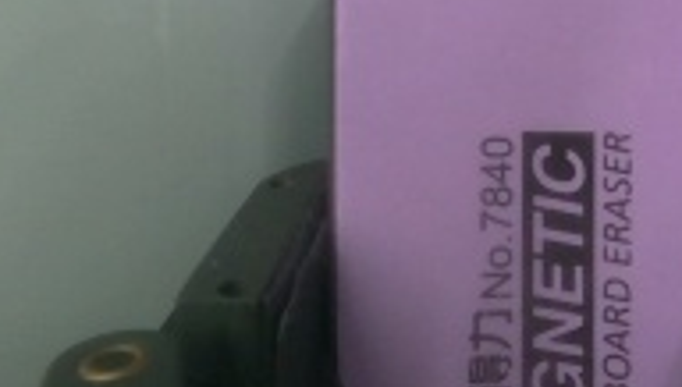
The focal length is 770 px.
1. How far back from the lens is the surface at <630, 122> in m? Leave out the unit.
0.075
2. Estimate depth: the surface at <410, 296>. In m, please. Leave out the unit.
0.076
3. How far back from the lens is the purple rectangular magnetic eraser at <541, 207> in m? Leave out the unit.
0.075
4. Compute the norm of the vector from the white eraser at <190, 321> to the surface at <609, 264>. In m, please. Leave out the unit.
Not in view
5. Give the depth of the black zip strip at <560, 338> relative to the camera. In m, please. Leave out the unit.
Not found
